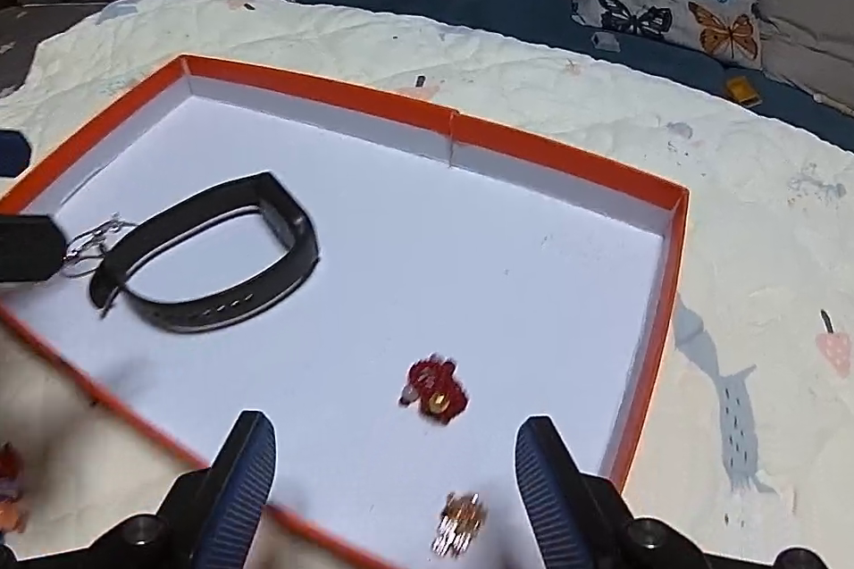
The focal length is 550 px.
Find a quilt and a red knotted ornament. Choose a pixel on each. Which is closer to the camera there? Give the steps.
Quilt: pixel (791, 287), depth ≈ 22.2 cm
Red knotted ornament: pixel (435, 388), depth ≈ 18.2 cm
Compare the depths: 18.2 < 22.2
Closer to the camera: red knotted ornament
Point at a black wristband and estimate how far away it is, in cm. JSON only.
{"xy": [210, 264], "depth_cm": 23.0}
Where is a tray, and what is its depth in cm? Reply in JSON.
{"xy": [657, 322], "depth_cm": 18.2}
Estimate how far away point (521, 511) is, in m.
0.16
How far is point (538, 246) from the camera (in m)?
0.23
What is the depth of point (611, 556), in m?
0.07
